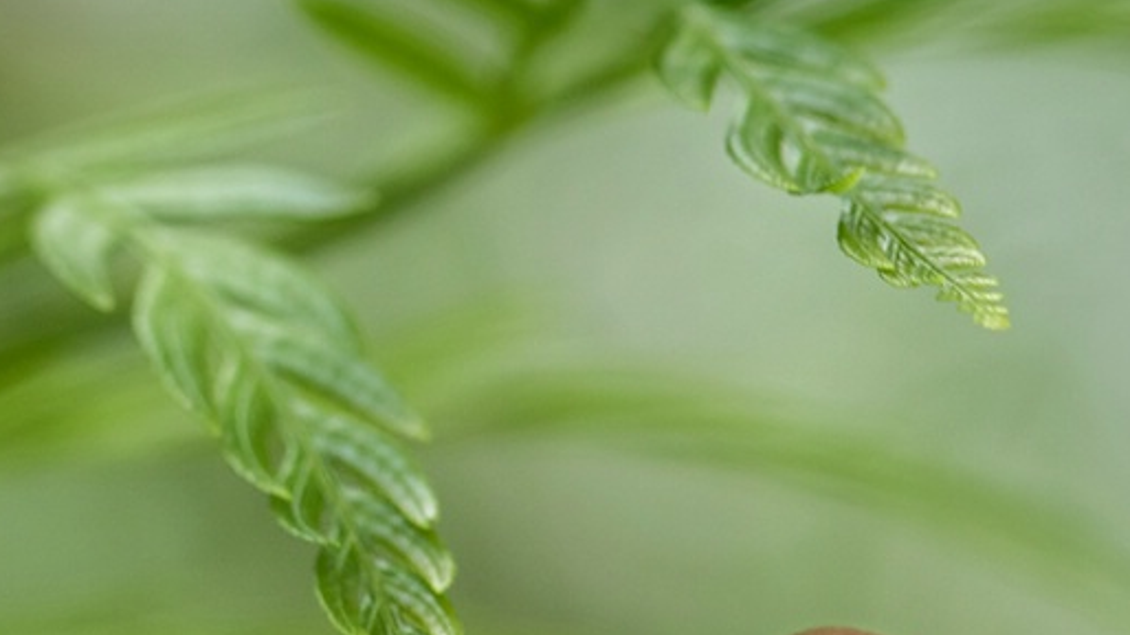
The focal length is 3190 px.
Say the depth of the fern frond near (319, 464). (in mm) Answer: 143 mm
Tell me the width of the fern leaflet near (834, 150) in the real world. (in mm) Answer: 6 mm
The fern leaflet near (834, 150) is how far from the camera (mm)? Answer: 141 mm
